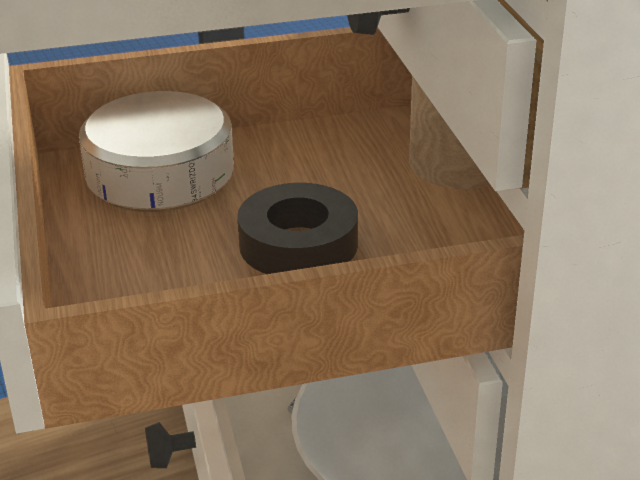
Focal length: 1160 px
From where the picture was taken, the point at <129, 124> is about sixty-five centimetres away.
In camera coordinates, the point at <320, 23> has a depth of three hundred three centimetres.
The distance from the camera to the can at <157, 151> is sixty-two centimetres.
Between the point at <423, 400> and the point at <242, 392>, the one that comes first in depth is the point at <242, 392>.
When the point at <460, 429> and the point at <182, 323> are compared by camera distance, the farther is the point at <460, 429>.
